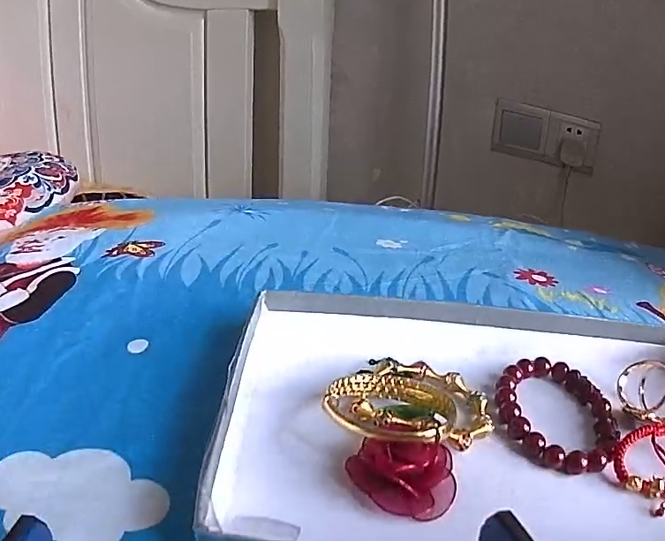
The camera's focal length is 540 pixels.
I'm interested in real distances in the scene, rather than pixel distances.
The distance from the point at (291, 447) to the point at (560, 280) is 30.6 cm.
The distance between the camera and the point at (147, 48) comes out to 84.2 cm.
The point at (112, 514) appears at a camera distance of 19.1 cm.
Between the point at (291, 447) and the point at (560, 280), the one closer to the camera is the point at (291, 447).
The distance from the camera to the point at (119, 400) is 25.7 cm.
